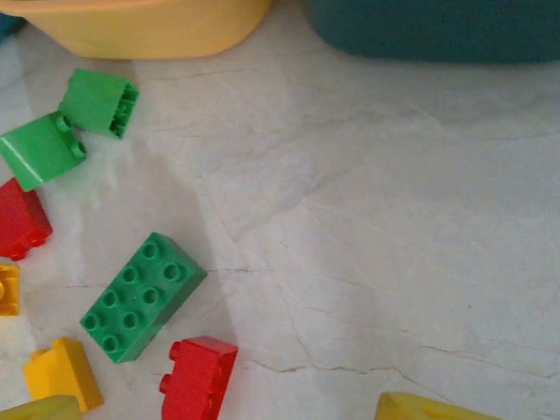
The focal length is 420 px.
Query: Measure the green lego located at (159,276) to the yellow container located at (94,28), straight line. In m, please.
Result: The distance is about 0.13 m.
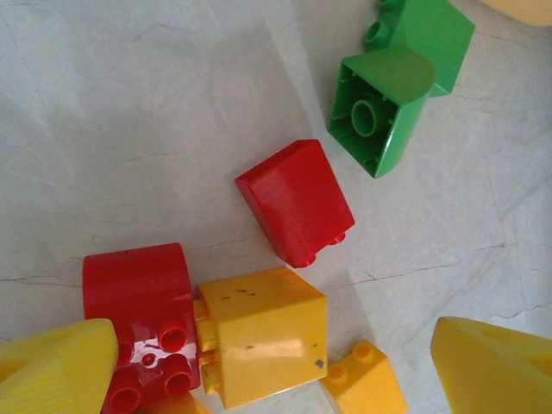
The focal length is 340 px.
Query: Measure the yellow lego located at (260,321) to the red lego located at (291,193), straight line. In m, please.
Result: The distance is about 0.04 m.
